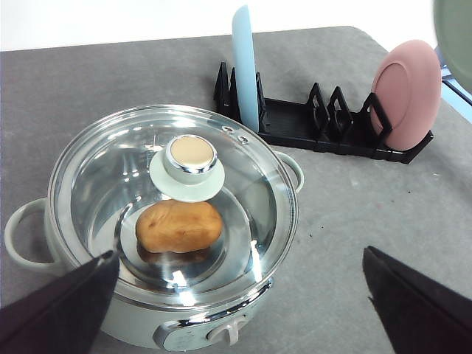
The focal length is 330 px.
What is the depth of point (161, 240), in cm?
36.0
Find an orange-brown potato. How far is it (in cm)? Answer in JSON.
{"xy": [178, 226], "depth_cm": 35.9}
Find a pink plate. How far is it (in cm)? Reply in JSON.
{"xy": [406, 92], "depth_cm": 57.4}
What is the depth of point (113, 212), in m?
0.41
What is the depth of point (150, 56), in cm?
69.7
